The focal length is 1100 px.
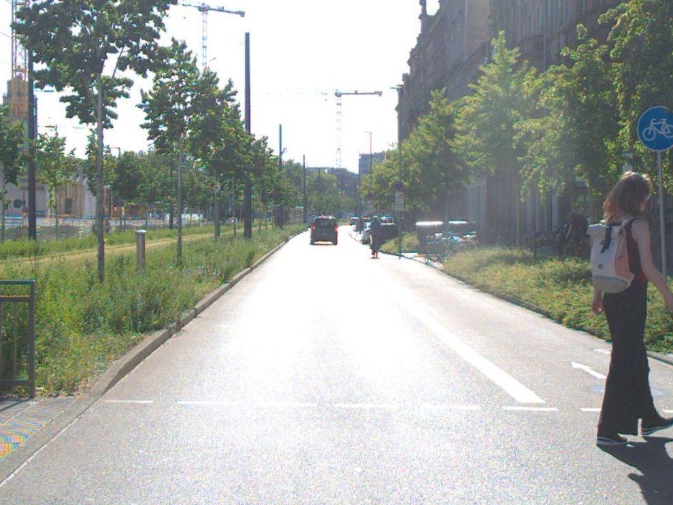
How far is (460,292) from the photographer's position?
2618 cm

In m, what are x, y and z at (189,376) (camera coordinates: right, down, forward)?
(-1.46, 1.17, 10.95)

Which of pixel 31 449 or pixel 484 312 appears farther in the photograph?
pixel 484 312

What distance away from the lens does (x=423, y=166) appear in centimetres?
5658

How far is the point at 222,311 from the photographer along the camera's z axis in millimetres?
18698

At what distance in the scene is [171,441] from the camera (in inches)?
310

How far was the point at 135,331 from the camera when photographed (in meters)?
12.9

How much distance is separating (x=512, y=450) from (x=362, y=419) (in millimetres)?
1419

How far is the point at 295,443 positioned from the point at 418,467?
1.03 metres

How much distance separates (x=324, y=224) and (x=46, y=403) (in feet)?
213

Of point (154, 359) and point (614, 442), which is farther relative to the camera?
point (154, 359)

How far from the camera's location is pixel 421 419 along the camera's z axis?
29.0 feet

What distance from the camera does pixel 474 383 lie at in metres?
10.8

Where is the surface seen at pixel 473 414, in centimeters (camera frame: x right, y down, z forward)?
(115, 129, 927)

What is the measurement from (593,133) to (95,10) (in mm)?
13194

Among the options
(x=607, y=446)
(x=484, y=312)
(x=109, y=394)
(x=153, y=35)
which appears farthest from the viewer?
(x=484, y=312)

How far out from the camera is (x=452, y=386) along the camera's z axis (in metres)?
10.7

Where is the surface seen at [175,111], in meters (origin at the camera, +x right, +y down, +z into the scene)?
(-3.77, -3.16, 25.78)

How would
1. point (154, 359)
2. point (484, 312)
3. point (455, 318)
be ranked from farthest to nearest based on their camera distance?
point (484, 312) → point (455, 318) → point (154, 359)

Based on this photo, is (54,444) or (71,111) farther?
(71,111)

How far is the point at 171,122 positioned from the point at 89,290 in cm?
1092

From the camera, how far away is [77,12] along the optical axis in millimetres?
15638

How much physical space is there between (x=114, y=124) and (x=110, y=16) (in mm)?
1821
